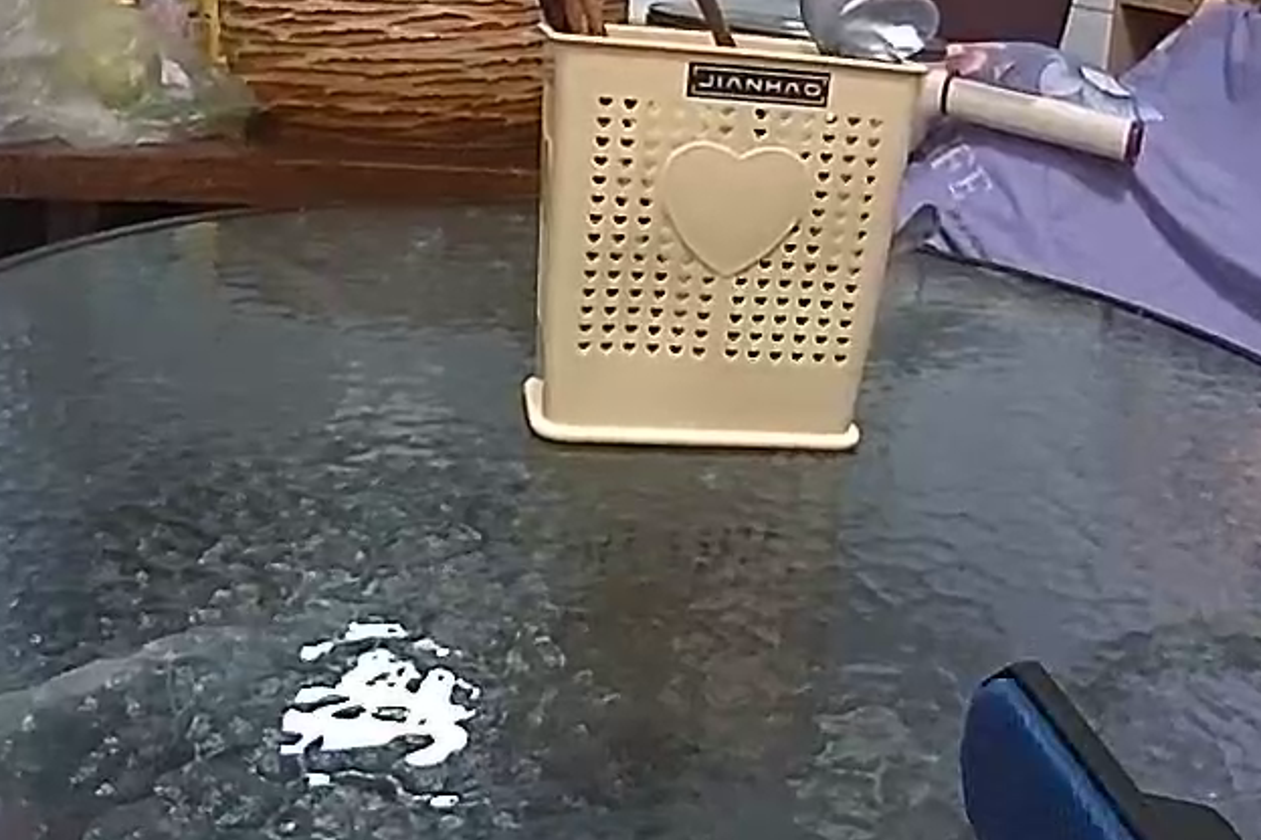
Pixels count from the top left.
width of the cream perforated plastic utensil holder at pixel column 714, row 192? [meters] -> 0.133 m
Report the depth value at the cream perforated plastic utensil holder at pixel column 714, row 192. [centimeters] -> 44.7 cm
